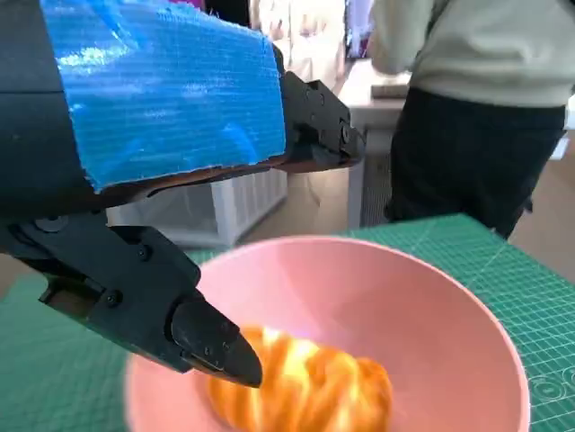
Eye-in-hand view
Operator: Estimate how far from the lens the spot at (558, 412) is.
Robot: ~23.8 centimeters.
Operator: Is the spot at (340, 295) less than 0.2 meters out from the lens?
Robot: No.
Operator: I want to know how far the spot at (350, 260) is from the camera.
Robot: ~26.7 centimeters.
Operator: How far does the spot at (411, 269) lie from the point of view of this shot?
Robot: ~24.7 centimeters.
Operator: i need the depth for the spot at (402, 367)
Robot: ~23.6 centimeters.
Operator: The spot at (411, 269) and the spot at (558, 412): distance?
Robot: ~13.7 centimeters.
